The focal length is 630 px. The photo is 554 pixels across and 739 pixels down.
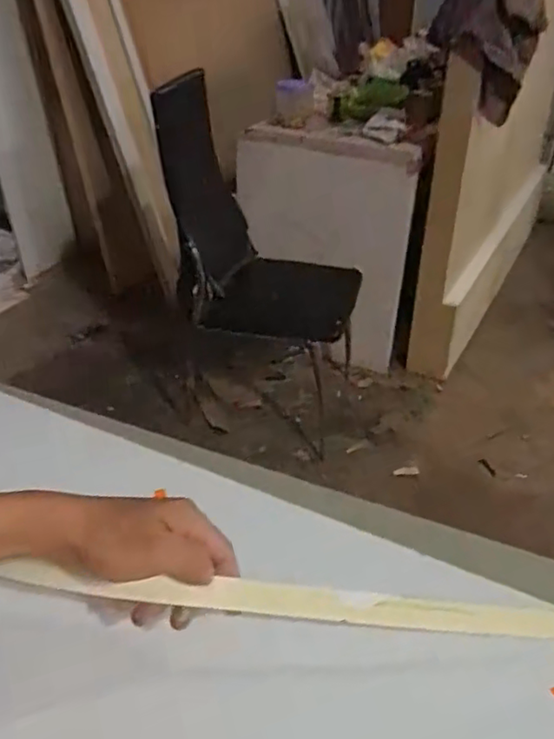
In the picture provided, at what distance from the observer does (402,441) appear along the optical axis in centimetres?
193.0

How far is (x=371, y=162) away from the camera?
73.10 inches

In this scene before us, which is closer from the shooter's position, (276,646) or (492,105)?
(276,646)

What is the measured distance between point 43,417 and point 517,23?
54.73 inches

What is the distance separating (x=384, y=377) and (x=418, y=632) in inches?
68.95

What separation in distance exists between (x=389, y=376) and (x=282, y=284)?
19.80 inches

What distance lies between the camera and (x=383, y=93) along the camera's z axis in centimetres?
210.7

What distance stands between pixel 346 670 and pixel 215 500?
0.696 feet

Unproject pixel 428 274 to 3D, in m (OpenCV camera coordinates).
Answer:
(0.510, -0.320, 2.121)

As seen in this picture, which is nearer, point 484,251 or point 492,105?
point 492,105

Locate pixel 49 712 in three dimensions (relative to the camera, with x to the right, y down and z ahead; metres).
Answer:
(-0.159, 0.240, 0.440)

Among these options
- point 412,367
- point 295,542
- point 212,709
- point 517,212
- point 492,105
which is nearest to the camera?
point 212,709

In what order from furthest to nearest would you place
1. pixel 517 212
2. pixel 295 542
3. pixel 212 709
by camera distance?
1. pixel 517 212
2. pixel 295 542
3. pixel 212 709

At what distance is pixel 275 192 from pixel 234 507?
1516 mm

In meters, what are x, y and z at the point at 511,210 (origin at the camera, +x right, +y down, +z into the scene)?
(1.001, -0.680, 2.689)

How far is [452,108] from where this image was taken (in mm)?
1772

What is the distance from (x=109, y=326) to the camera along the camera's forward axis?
2308 millimetres

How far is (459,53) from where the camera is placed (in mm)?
1656

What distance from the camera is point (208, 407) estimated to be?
2123mm

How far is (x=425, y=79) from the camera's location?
1.947 m

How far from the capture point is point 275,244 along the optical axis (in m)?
2.029

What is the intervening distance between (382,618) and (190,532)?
151 mm

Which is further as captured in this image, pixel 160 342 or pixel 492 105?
pixel 160 342
